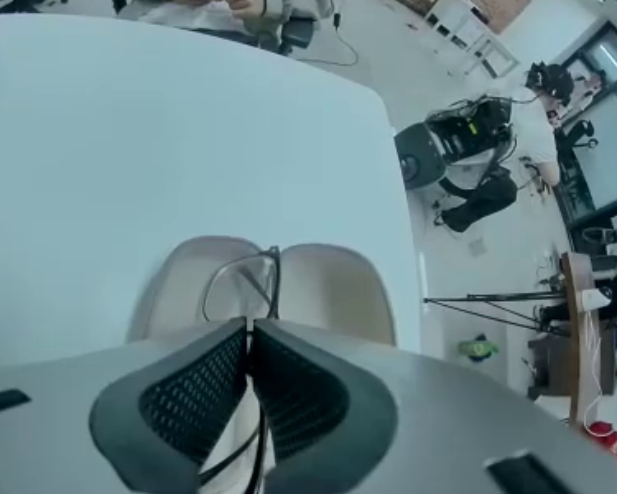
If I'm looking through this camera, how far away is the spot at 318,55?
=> 1666 millimetres
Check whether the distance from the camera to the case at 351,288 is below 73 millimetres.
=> no
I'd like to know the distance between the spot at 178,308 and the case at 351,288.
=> 118 millimetres
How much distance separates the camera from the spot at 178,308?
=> 155 millimetres
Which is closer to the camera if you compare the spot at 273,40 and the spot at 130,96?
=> the spot at 130,96
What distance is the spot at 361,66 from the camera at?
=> 1856 millimetres
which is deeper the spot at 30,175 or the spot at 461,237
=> the spot at 461,237
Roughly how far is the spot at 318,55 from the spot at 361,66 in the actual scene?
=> 431 millimetres
